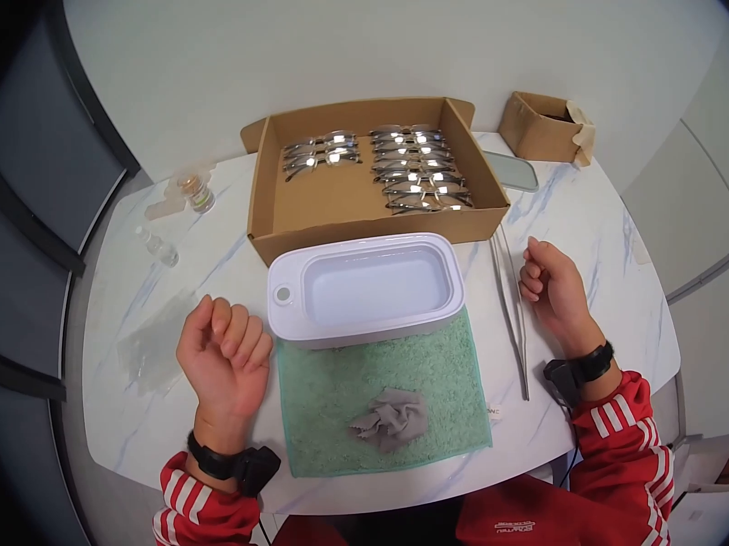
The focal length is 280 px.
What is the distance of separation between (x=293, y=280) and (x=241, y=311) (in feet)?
0.219

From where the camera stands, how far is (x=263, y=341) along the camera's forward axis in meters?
0.262

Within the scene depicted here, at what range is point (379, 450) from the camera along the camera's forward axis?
10.91 inches

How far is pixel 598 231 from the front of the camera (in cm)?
38.6

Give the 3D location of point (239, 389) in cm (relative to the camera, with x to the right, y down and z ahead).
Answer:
(-12.3, 11.2, 23.6)

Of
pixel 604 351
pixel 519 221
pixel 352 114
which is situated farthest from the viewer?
pixel 352 114

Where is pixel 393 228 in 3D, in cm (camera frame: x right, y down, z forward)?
(3.4, -5.3, 32.5)

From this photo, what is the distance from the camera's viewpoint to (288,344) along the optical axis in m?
0.338

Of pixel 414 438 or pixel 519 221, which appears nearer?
pixel 414 438

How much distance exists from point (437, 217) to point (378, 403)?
0.758ft

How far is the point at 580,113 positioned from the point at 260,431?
0.808 meters

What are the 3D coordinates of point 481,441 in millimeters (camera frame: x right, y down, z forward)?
(138, 206, 272)

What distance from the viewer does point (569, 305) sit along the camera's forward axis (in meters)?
0.264

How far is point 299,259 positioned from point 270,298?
0.177 feet

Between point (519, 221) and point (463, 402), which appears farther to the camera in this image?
point (519, 221)

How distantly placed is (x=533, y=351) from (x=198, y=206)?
1.888 ft

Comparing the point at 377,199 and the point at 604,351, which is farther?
the point at 377,199

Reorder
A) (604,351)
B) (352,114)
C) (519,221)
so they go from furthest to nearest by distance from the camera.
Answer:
1. (352,114)
2. (519,221)
3. (604,351)

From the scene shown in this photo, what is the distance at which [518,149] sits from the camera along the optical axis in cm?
44.7

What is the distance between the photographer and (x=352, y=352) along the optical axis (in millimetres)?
332

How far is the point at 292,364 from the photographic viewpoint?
1.082 ft

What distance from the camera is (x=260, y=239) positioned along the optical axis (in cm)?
31.2

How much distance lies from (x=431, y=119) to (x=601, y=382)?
0.536m
